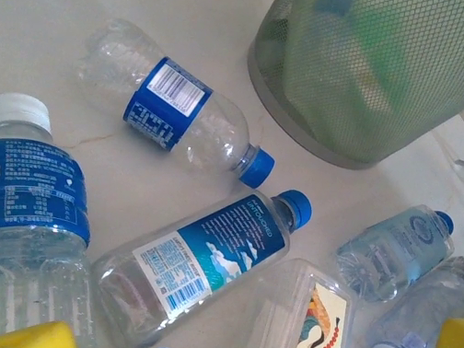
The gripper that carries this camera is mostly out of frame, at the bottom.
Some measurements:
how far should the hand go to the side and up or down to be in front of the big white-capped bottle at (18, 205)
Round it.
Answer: 10 centimeters to the left / 0 centimeters up
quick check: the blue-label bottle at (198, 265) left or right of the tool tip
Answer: Left
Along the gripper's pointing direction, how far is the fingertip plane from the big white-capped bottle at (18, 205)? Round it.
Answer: 7 centimeters
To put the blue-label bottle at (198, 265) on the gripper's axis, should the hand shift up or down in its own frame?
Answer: Down
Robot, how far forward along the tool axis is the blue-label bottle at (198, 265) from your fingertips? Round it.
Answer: 9 centimeters
